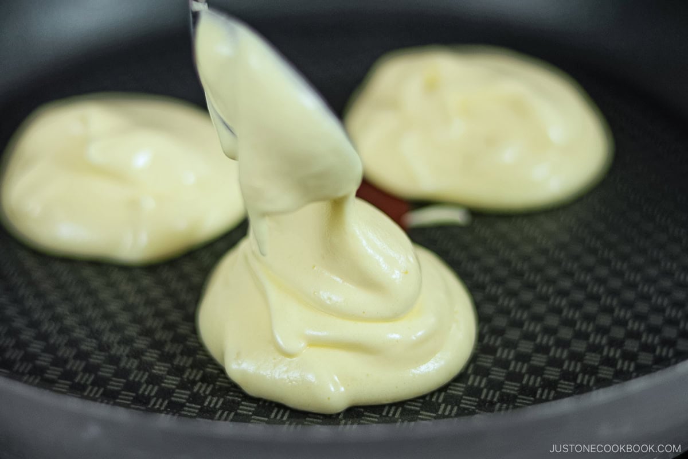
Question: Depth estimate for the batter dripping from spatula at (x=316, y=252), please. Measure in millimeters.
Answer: Approx. 356 millimeters.

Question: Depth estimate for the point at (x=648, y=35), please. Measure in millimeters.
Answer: Approx. 492 millimeters.

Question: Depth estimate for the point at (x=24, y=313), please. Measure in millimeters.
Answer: Approx. 400 millimeters.

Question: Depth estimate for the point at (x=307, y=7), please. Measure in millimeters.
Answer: Approx. 523 millimeters.

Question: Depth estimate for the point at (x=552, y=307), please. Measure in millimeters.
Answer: Approx. 398 millimeters.

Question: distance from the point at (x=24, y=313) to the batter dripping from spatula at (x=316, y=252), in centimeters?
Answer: Approx. 10.5 centimeters.

